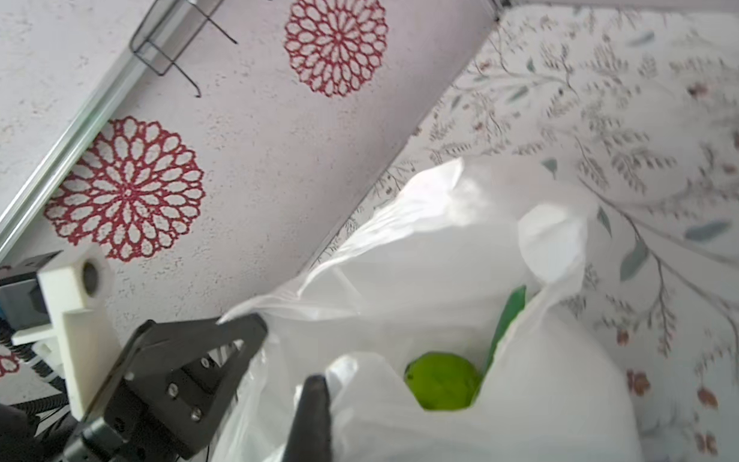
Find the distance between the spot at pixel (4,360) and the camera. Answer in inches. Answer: About 22.3 inches
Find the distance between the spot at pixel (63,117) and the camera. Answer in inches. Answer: About 18.1 inches
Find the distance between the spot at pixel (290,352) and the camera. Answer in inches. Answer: About 10.5 inches
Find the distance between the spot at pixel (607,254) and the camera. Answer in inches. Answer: About 15.2 inches
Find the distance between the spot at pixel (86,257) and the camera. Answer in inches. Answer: About 8.7 inches
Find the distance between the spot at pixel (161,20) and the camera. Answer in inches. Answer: About 17.2 inches
